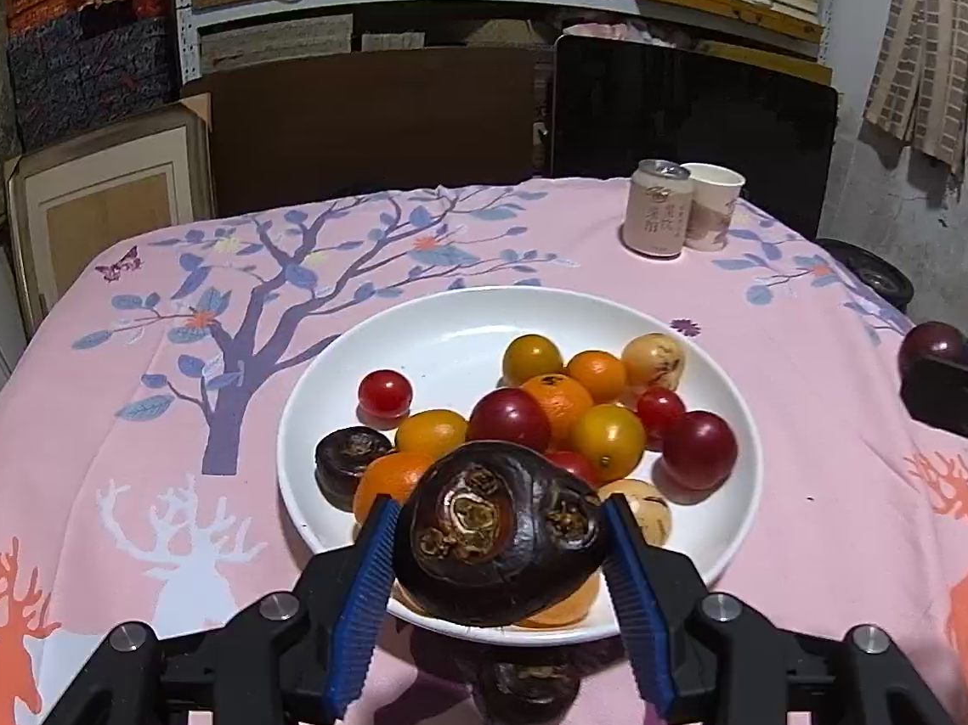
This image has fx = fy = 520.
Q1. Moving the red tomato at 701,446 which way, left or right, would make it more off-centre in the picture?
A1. right

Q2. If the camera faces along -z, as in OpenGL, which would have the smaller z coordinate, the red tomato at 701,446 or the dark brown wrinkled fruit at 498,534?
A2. the red tomato

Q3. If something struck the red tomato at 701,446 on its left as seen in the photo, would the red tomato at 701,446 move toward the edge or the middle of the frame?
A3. the edge

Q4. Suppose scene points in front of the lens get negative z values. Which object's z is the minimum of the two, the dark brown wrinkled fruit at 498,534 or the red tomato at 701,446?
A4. the red tomato

